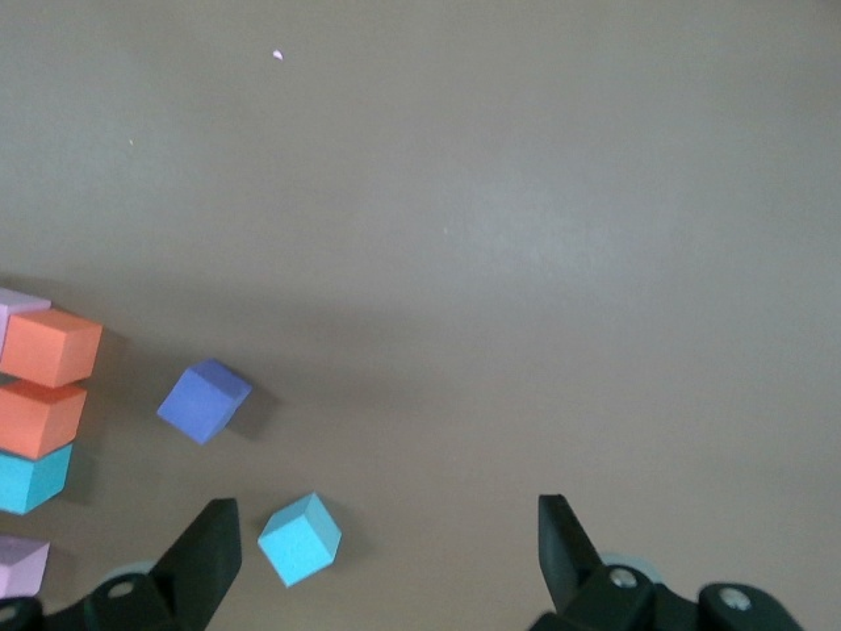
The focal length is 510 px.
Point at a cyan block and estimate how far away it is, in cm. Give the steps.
Pixel: (298, 539)
Edges: (269, 559), (333, 519)
Apparent span = sqrt((333 - 269)**2 + (559 - 519)**2) = 75 px
Physical span ~ 7.8 cm
Distance = focal length * physical span / apparent span = 510 * 7.8 / 75 = 53.0 cm
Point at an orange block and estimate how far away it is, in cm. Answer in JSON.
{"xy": [50, 347], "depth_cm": 51.3}
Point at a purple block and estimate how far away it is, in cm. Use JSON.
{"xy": [21, 555], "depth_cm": 57.1}
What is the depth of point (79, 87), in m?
0.55
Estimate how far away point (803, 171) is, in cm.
53.8
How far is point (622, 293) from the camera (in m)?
0.56
